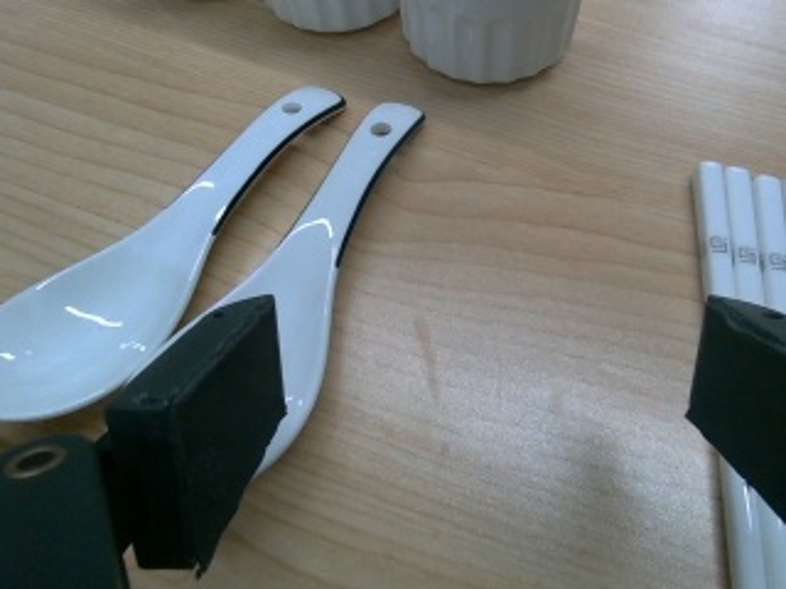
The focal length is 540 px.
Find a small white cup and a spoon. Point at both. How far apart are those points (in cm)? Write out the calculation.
Small white cup: at (487, 42), depth: about 16.7 cm
Spoon: at (65, 339), depth: about 13.2 cm
Difference across the image: about 14.1 cm
Depth difference = 16.7 - 13.2 = 3.5 cm
Distance = sqrt(difference across the image^2 + depth difference^2) = sqrt(14.1^2 + 3.5^2) = 14.5 cm
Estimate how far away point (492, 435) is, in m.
0.13
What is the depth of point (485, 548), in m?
0.12
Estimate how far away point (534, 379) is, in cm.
13.8
